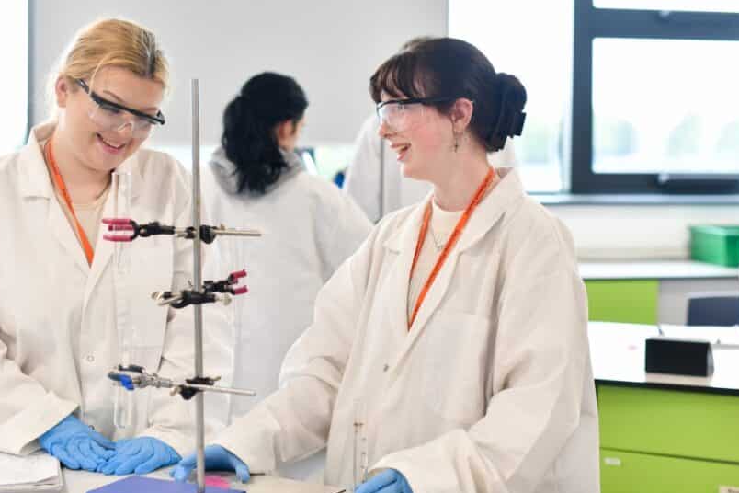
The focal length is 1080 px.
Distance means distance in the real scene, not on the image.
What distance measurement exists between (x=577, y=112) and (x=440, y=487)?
4.18 meters

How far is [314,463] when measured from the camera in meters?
2.48

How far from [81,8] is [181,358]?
3197mm

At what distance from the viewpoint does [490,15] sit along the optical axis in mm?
5524

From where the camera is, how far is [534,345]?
1851mm

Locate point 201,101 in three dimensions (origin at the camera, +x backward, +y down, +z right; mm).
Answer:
(-4955, -668, -773)

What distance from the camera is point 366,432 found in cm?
194

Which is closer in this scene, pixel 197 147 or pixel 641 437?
pixel 197 147

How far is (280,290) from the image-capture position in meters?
3.54

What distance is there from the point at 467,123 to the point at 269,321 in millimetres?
1665

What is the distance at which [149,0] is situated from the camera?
194 inches

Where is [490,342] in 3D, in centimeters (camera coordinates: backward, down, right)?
(-194, 17, 21)

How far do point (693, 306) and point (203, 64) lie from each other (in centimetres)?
241

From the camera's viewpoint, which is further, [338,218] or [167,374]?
[338,218]

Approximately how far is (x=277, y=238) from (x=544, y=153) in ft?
8.53

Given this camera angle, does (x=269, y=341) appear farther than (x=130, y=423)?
Yes

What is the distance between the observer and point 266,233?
350 centimetres

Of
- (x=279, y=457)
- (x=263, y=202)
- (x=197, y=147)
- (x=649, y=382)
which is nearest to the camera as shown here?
(x=197, y=147)

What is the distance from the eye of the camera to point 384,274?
2.09 meters

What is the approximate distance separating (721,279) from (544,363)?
11.3 ft

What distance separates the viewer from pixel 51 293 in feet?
6.92

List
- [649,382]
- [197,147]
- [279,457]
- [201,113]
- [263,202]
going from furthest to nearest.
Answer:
[201,113]
[263,202]
[649,382]
[279,457]
[197,147]

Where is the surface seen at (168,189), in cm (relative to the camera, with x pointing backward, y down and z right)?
(-225, -12, -42)
